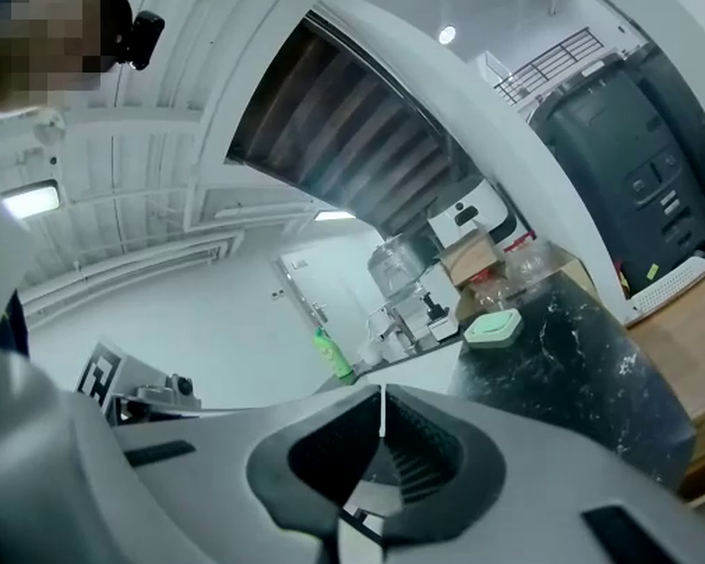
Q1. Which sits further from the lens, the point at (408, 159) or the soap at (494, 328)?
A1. the point at (408, 159)

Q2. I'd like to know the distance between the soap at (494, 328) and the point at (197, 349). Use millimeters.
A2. approximately 2541 mm

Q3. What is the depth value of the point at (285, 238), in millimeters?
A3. approximately 3345 mm

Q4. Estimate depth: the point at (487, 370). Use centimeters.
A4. approximately 29.5 cm

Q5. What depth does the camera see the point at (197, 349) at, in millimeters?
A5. approximately 1938 mm

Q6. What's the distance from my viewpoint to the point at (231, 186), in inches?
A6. approximately 71.0 in

